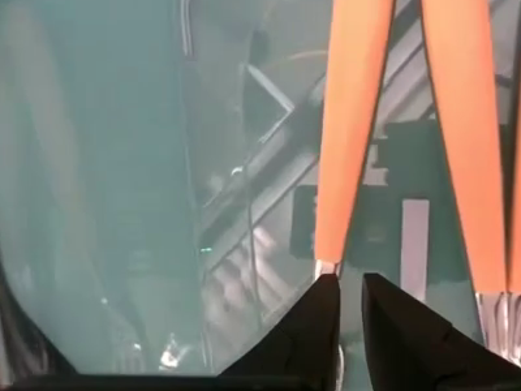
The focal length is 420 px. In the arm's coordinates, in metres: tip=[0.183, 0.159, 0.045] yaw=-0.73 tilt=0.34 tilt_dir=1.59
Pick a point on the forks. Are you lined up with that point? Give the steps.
Forks: pixel (349, 160)
Where the gripper would land: (368, 253)
Offset right in the image ≈ -0.006 m
Offset up in the image ≈ 0.035 m
Image right, in the arm's axes = (cos(yaw), sin(yaw)) = (cos(-0.73), sin(-0.73)) = (0.745, -0.667)
Image up, in the arm's axes = (-sin(yaw), cos(yaw)) = (0.667, 0.745)
Move = offset right * image right + offset up * image up = -0.006 * (0.745, -0.667) + 0.035 * (0.667, 0.745) = (0.019, 0.030) m
Goal = tip + move = (0.183, 0.159) + (0.019, 0.030) = (0.202, 0.189) m
Distance to move = sqrt(0.019^2 + 0.030^2) = 0.036 m
Lined up (within 0.02 m)? 0.036 >= 0.02, so no
